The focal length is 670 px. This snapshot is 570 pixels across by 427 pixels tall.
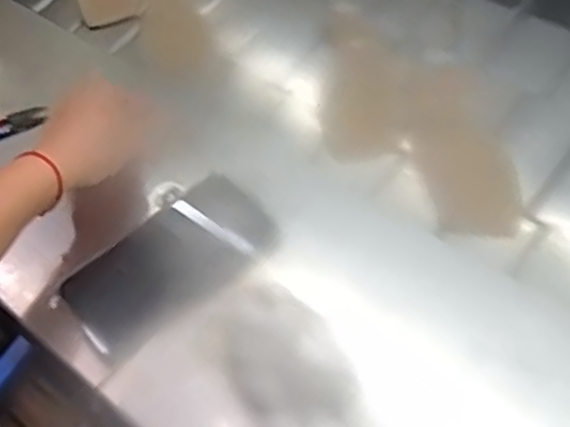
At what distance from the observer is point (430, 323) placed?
510mm

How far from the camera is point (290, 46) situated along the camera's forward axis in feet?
2.291

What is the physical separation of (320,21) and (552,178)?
0.278 m

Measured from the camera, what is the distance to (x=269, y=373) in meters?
0.471

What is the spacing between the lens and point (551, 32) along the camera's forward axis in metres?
0.694

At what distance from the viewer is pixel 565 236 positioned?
583mm

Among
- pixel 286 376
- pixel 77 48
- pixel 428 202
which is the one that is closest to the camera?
pixel 286 376

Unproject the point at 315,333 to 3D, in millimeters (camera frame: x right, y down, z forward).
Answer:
(18, 83, 480)

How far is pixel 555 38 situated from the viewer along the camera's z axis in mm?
691

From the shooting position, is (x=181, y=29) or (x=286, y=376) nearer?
(x=286, y=376)

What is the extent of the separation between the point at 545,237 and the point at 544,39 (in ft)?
0.724

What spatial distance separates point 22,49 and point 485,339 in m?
0.547

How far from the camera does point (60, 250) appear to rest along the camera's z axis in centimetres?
57.3

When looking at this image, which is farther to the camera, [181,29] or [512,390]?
[181,29]

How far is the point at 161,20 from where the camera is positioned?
0.745 meters

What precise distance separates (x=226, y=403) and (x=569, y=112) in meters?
0.413

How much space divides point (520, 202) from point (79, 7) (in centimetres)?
52.0

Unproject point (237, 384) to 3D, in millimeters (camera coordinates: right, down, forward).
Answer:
(-35, 118, 472)

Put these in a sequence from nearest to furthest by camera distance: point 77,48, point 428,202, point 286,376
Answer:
1. point 286,376
2. point 428,202
3. point 77,48

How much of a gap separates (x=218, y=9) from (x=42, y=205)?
0.382 metres

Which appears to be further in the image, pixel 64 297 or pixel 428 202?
pixel 428 202

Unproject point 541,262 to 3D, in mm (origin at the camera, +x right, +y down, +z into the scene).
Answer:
(197, 37, 567)

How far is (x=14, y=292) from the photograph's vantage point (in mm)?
516
